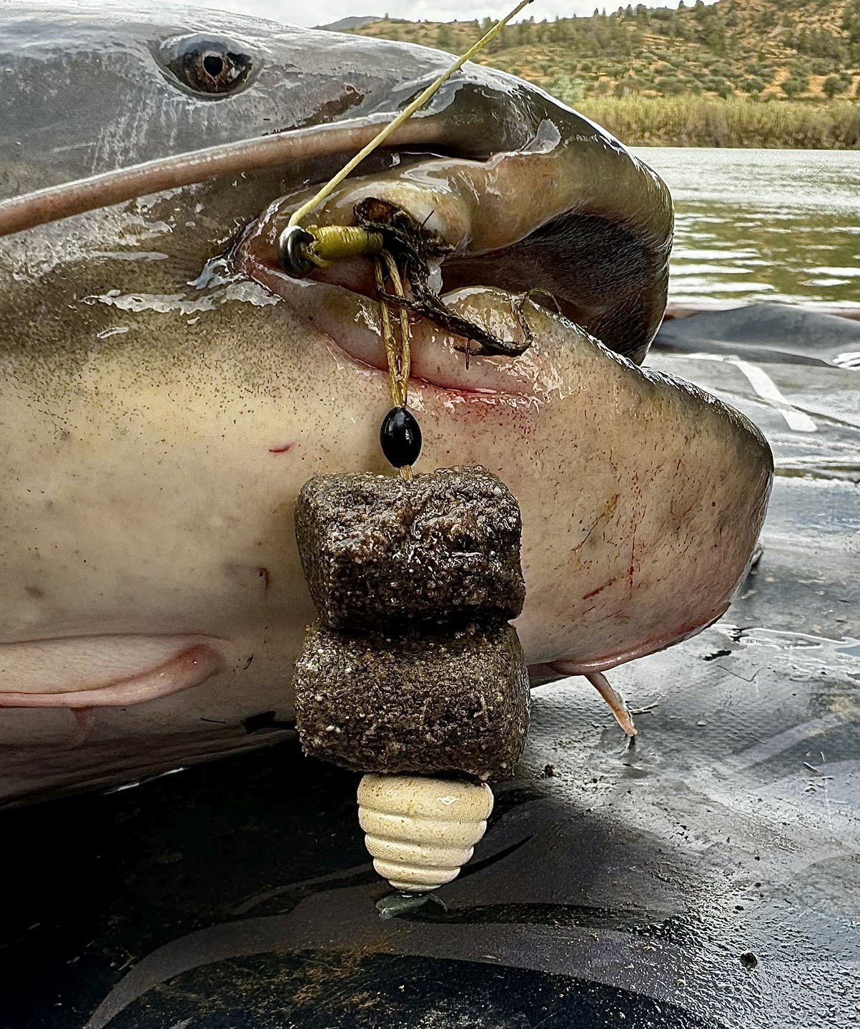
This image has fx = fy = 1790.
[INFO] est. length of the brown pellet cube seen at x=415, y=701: 3.0 cm
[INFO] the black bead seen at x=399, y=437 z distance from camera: 24.2 cm
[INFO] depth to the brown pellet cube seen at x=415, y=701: 23.1 cm
